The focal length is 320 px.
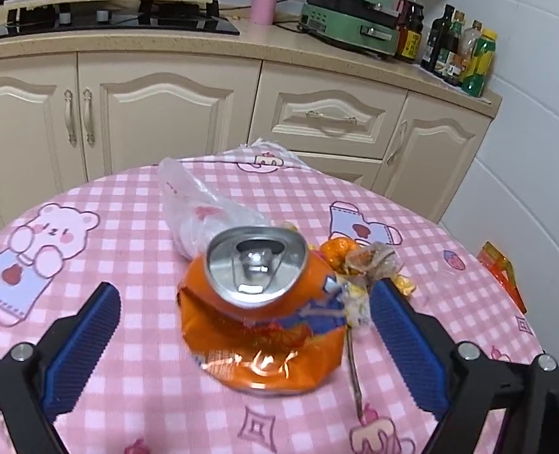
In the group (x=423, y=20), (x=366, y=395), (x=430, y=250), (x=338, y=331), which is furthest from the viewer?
(x=423, y=20)

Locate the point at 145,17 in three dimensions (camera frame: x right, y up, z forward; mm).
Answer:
(-338, 540, 647)

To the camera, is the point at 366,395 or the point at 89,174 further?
the point at 89,174

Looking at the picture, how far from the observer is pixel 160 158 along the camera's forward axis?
724mm

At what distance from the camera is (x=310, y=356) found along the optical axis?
184 millimetres

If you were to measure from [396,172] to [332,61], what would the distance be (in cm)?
42.5

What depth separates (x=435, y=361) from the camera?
0.074 m

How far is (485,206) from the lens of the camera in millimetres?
955

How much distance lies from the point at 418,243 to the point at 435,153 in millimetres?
732

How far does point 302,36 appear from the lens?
2.717 ft

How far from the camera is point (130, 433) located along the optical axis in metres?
0.143

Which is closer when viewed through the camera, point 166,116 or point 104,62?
point 104,62

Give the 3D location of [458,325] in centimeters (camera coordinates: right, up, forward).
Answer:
(17.0, -9.5, 26.0)

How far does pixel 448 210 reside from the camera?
1128 millimetres

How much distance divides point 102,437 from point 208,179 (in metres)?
0.270

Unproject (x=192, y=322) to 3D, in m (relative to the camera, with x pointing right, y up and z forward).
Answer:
(-0.049, -0.057, 0.177)

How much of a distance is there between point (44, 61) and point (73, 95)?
11.0 cm

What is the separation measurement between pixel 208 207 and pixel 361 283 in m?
0.123

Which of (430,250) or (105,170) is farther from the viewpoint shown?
(105,170)

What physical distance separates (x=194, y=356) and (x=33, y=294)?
5.15 inches

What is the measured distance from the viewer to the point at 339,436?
0.565 ft

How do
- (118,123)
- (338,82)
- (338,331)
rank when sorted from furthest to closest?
(338,82), (118,123), (338,331)

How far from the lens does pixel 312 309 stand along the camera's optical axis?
0.511ft
